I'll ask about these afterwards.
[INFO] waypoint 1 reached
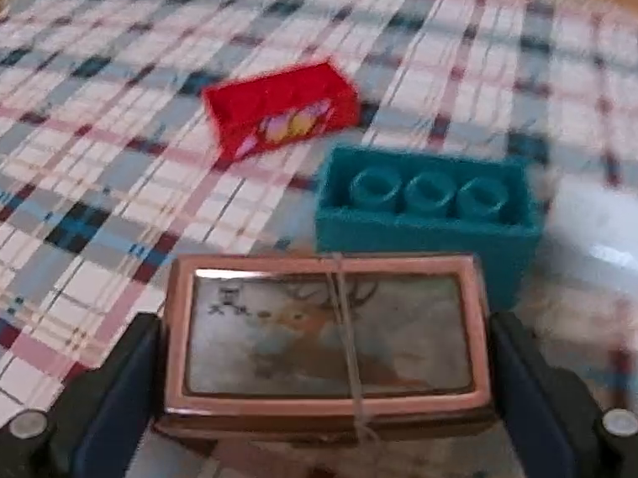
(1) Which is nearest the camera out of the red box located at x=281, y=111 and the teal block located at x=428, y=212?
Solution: teal block
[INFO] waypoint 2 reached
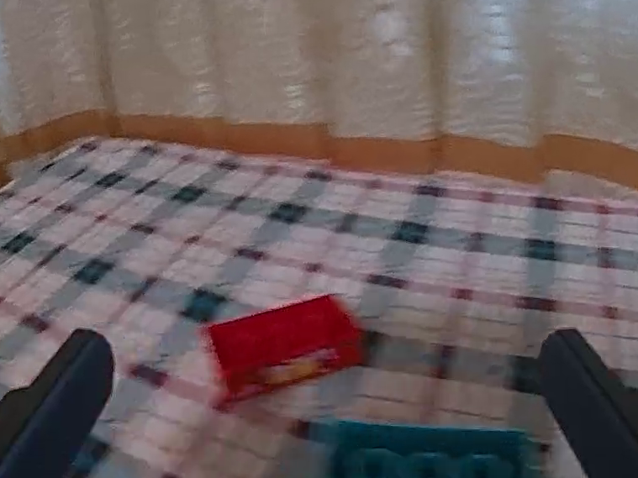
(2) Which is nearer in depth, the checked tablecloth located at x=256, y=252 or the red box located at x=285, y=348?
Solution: red box
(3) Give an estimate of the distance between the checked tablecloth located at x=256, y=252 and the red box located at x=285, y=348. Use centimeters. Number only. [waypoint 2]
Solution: 10.8
